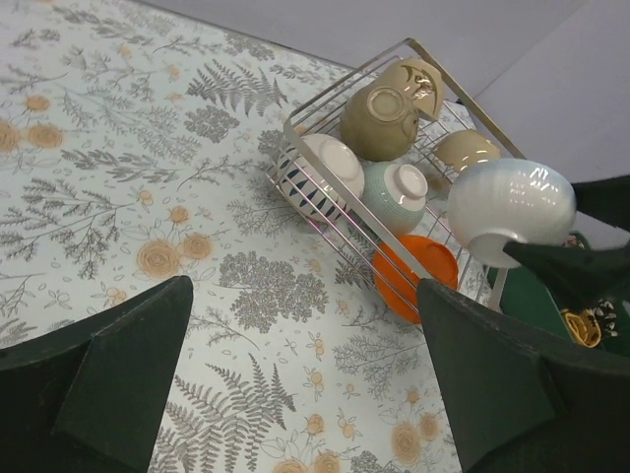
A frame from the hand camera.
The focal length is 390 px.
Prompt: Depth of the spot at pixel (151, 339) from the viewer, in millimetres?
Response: 113 millimetres

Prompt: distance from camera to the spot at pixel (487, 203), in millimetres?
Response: 344 millimetres

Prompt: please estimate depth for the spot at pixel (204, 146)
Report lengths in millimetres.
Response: 457 millimetres

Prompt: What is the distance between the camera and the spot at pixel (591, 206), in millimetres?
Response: 340 millimetres

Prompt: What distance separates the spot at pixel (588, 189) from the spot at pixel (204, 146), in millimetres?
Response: 393 millimetres

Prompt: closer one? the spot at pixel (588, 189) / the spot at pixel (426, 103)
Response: the spot at pixel (588, 189)

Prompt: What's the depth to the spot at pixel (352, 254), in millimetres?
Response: 503 millimetres

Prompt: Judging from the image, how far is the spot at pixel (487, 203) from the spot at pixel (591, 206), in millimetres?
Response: 92 millimetres

